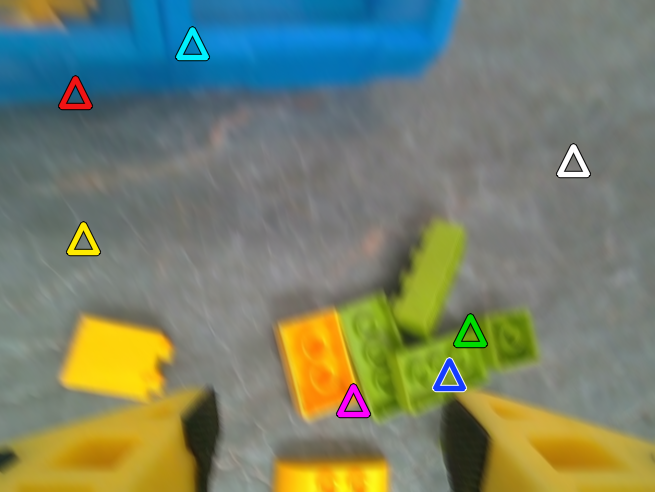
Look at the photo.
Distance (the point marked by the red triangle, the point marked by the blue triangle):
24.5 cm
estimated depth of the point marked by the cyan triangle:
19.7 cm
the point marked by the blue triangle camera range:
24.2 cm
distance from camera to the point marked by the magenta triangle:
22.1 cm
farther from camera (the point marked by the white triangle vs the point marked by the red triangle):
the point marked by the white triangle
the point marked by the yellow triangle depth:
22.0 cm
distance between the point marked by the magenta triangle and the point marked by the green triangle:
8.4 cm
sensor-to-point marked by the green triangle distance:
25.4 cm
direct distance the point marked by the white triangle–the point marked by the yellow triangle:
34.4 cm
